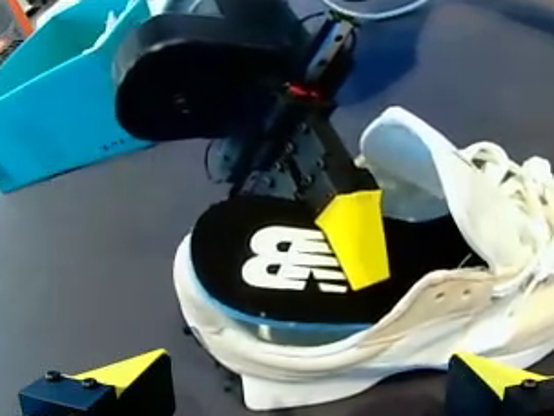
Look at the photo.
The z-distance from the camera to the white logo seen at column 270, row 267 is 15 centimeters.
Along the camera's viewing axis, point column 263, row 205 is 17 centimeters out.
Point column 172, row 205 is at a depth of 37 centimeters.
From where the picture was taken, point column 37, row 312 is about 33 centimeters away.
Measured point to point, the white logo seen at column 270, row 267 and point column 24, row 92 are 39 centimeters apart.
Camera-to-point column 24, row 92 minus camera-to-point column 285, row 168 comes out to 16 centimeters.
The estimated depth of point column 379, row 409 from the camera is 21 centimeters.
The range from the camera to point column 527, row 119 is 32 centimeters.
